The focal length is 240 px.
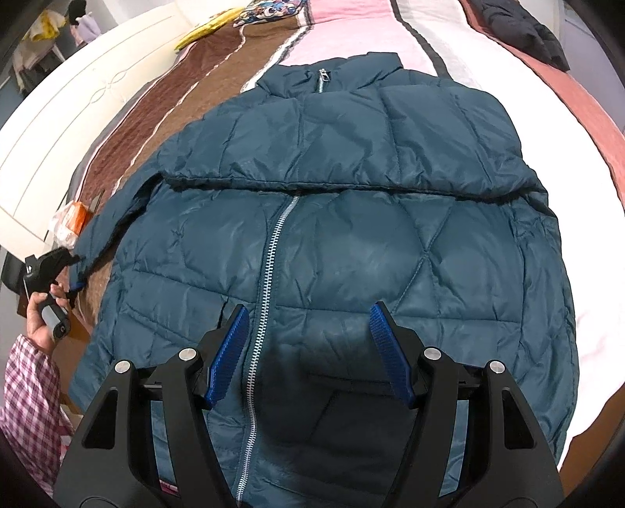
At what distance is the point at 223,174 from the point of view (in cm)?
22.7

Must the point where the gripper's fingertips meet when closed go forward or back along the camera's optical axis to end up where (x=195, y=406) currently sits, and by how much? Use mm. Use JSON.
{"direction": "back", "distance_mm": 77}

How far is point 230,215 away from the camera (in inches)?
8.09

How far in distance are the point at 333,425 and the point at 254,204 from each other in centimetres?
19.4

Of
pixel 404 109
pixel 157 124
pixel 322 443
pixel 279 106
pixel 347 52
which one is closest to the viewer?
pixel 322 443

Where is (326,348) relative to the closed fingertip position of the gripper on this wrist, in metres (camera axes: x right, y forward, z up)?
(0.010, 0.015, -0.027)

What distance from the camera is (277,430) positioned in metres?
0.14

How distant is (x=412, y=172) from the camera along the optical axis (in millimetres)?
178

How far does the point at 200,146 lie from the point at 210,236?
139mm

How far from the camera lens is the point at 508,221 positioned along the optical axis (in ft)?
0.49

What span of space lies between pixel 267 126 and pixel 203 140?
0.298ft

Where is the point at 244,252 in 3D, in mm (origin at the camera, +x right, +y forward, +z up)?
(-51, 183, -2)

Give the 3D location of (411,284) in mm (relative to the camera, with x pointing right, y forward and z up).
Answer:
(68, 147, -24)

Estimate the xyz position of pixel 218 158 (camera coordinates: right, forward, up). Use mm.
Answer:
(-98, 234, 99)

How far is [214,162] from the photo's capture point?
0.23 meters

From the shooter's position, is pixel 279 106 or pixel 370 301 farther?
pixel 279 106

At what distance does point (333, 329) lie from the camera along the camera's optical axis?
148 millimetres

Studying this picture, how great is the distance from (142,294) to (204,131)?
22.2 centimetres

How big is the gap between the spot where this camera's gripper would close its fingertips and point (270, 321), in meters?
0.05

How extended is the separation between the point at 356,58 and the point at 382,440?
49.3 centimetres

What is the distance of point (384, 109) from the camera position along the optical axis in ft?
0.70

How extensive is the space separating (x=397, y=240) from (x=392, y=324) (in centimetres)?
7.9

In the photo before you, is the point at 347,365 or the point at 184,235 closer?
the point at 347,365

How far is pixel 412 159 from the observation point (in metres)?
0.18

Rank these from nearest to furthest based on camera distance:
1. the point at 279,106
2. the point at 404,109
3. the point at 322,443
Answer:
the point at 322,443 → the point at 404,109 → the point at 279,106

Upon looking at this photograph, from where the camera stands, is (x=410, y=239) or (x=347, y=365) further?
(x=410, y=239)

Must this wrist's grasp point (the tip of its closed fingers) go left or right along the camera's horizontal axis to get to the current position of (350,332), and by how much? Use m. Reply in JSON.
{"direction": "right", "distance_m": 0.026}
